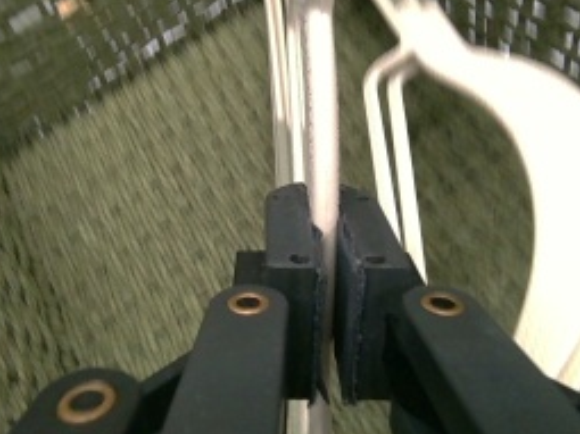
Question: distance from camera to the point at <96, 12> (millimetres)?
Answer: 268 mm

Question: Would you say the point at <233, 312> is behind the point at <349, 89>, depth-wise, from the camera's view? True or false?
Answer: False

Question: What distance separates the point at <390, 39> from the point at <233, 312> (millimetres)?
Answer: 241 mm

